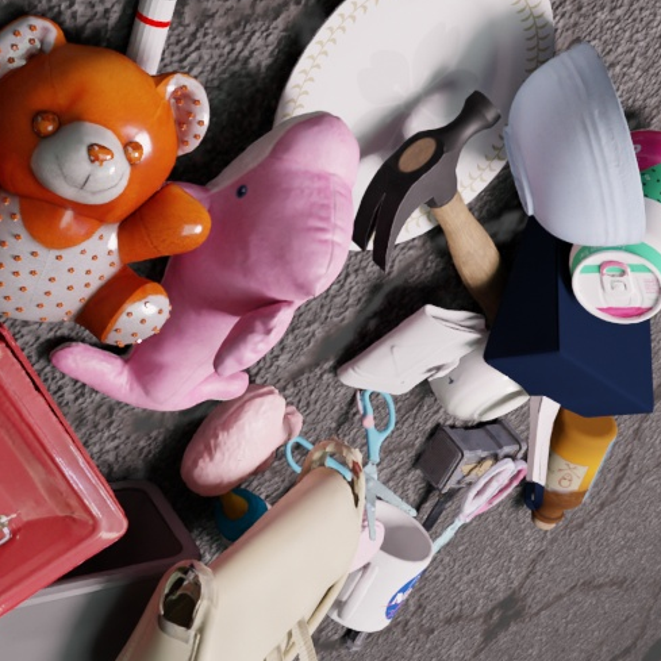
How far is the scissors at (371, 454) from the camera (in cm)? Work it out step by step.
Opposite edges: (298, 437), (372, 537)
Actual size parallel to the image plane: about 10.7 cm
Size in pixels = sqrt((372 - 298)^2 + (537 - 437)^2) = 124 px
Focal length: about 1240 px
Depth = focal length * actual size / size in pixels = 1240 * 10.7 / 124 = 107.0 cm
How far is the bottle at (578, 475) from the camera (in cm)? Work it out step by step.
Opposite edges: (574, 413), (547, 529)
Actual size parallel to the image plane: about 13.0 cm
Size in pixels = sqrt((574 - 547)^2 + (529 - 413)^2) = 119 px
Depth = focal length * actual size / size in pixels = 1240 * 13.0 / 119 = 135.5 cm
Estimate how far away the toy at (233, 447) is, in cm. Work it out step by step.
Opposite edges: (188, 487), (281, 394)
Actual size parallel to the image plane: about 10.5 cm
Size in pixels = sqrt((281 - 188)^2 + (487 - 394)^2) = 132 px
Depth = focal length * actual size / size in pixels = 1240 * 10.5 / 132 = 98.6 cm
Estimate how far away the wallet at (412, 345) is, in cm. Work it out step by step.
Opposite edges: (363, 389), (470, 311)
Actual size parallel to the image plane: about 11.0 cm
Size in pixels = sqrt((470 - 363)^2 + (389 - 311)^2) = 132 px
Depth = focal length * actual size / size in pixels = 1240 * 11.0 / 132 = 103.3 cm
